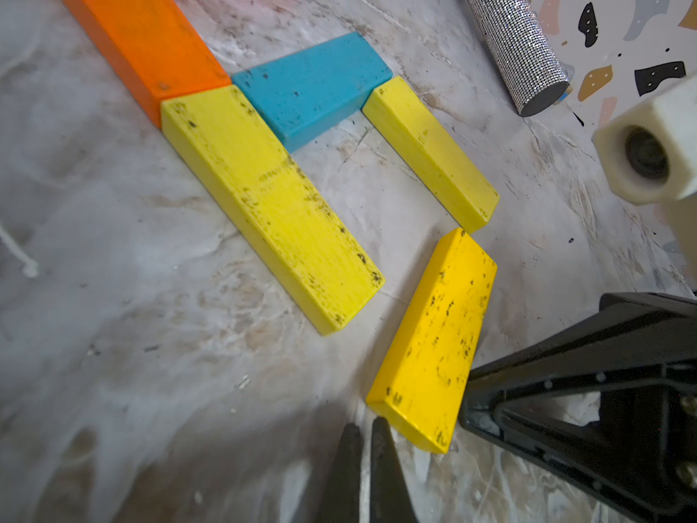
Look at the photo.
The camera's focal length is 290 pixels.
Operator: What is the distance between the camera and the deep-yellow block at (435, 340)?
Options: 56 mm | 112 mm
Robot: 112 mm
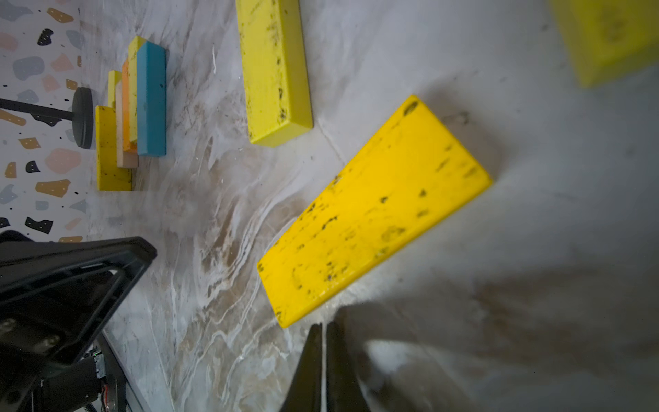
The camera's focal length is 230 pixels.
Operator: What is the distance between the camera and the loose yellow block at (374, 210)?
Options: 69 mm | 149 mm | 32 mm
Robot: 69 mm
